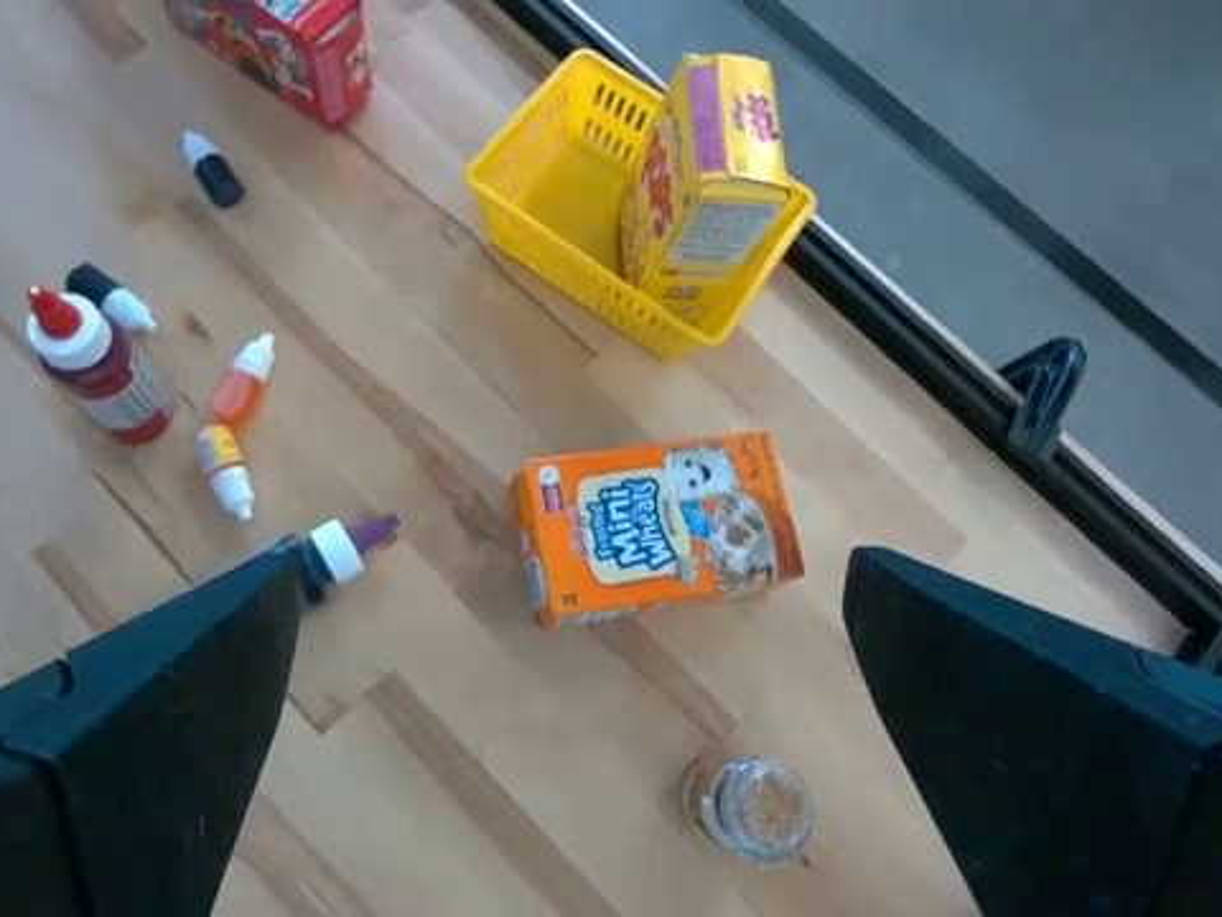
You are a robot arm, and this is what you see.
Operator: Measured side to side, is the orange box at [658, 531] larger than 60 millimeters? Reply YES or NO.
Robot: YES
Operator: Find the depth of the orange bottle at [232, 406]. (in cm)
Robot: The orange bottle at [232, 406] has a depth from the camera of 40.0 centimeters.
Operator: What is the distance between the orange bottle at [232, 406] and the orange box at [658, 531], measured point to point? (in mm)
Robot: As the crow flies, the orange bottle at [232, 406] to the orange box at [658, 531] is 211 millimeters.
